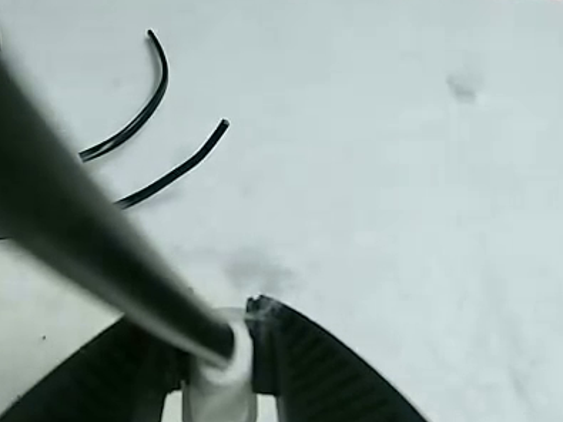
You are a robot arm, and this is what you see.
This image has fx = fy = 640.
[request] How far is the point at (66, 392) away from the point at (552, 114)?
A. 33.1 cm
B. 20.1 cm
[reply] A. 33.1 cm
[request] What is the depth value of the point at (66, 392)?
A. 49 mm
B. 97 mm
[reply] B. 97 mm
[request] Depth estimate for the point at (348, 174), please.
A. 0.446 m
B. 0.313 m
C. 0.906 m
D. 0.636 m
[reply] B. 0.313 m
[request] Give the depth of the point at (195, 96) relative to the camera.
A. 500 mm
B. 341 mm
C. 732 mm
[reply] B. 341 mm
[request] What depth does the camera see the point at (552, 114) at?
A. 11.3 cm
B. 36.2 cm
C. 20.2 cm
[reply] B. 36.2 cm
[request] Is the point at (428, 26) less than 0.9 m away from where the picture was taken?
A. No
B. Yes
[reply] B. Yes
